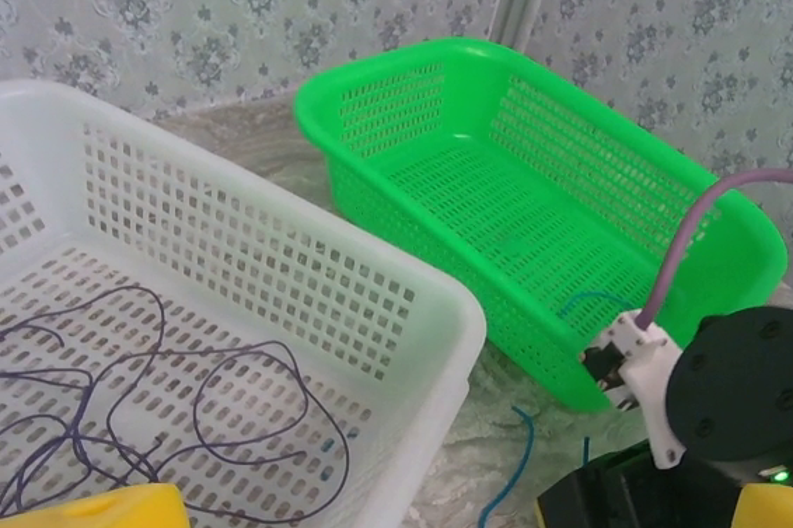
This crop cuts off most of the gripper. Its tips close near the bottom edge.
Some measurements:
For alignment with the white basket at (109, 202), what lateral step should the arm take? The lateral move that lines the hand up with the white basket is 24.2 centimeters left.
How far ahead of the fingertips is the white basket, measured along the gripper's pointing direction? Along the gripper's pointing direction, the white basket lies ahead of the fingertips by 30.3 centimeters.
